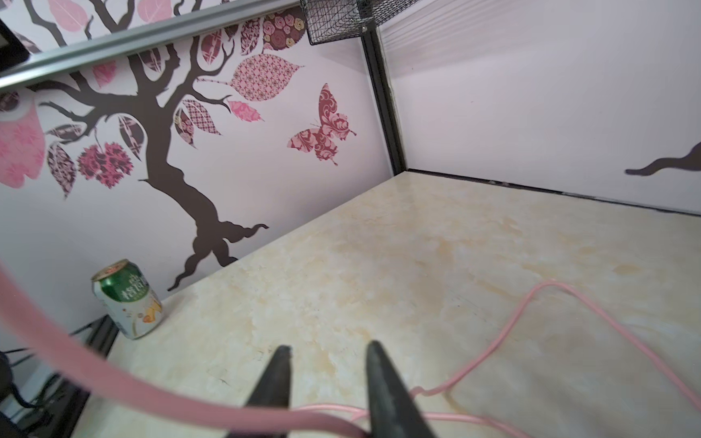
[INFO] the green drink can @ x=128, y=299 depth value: 0.407 metres
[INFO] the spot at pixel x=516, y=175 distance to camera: 0.529 metres
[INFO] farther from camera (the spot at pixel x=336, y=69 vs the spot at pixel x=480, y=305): the spot at pixel x=336, y=69
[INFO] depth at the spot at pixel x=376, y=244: 0.469 metres
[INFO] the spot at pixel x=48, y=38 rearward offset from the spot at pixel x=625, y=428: 0.199 metres
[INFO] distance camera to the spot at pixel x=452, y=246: 0.405 metres
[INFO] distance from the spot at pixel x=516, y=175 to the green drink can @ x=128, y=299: 0.697 metres
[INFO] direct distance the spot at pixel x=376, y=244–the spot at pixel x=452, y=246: 0.120 metres
